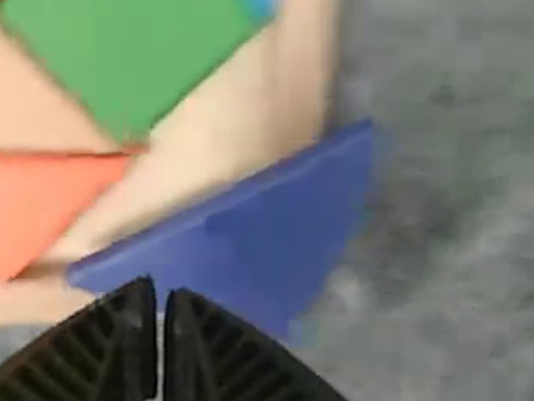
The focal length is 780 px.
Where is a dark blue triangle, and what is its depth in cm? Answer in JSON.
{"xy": [247, 225], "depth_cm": 16.6}
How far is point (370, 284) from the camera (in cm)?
17.7
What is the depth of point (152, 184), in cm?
16.9
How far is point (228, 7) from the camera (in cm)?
16.0
